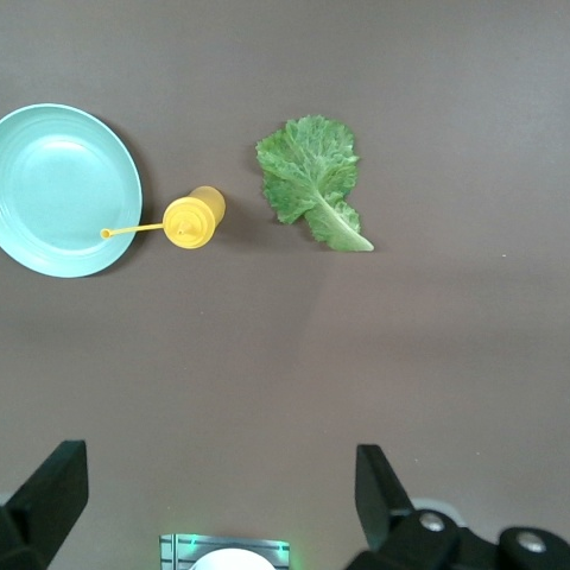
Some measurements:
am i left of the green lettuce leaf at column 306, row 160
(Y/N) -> Y.
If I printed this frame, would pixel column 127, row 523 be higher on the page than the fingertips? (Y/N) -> N.
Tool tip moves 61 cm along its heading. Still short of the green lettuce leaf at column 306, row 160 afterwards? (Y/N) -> N.
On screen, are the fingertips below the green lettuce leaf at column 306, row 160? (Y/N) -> Y.
